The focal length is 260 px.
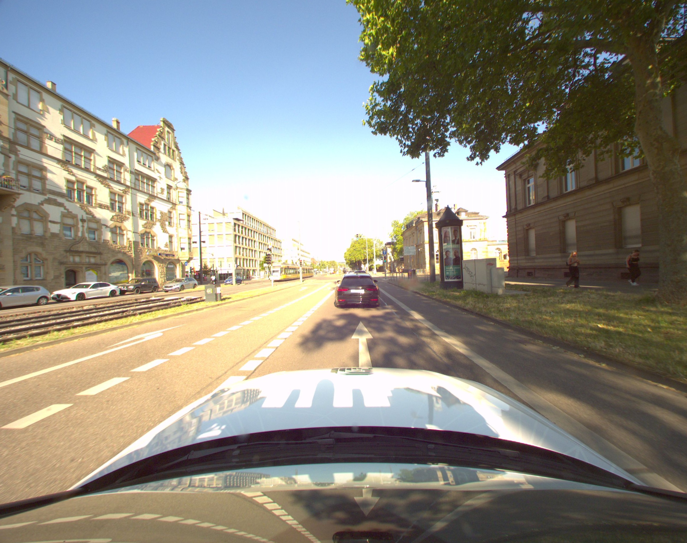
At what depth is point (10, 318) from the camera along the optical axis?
11094 millimetres

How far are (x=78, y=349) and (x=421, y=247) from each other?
51498mm

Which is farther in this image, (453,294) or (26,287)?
(26,287)

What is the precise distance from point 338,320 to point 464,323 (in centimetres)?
356

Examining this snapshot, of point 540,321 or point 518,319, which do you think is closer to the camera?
point 540,321

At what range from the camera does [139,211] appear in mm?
32357

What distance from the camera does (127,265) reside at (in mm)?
30374

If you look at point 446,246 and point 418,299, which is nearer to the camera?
point 418,299

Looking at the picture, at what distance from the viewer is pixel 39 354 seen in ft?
16.5

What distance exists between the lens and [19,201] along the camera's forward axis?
20.6 metres

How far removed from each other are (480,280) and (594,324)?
6897 mm

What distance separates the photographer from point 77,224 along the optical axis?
2491cm

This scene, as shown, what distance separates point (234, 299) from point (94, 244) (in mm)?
24170

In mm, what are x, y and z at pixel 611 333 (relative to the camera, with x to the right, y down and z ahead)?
(4997, 1188, 4873)

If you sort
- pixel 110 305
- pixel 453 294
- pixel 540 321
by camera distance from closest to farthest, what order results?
1. pixel 540 321
2. pixel 453 294
3. pixel 110 305

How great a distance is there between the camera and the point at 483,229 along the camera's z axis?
162 feet

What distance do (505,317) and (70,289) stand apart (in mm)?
29967

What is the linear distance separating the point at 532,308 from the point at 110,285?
31727 millimetres

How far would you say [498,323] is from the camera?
6.97m

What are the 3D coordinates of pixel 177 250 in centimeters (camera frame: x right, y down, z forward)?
(-2594, -293, 3896)

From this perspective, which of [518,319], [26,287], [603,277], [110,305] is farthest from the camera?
[26,287]

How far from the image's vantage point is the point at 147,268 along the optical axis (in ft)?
112

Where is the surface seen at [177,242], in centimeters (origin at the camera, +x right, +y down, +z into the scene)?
(-2595, -409, 3899)
